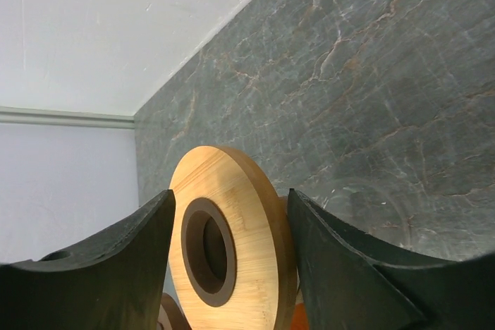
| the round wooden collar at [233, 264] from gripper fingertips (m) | 0.034 |
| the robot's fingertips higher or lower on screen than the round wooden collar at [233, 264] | higher |
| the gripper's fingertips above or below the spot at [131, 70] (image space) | below |
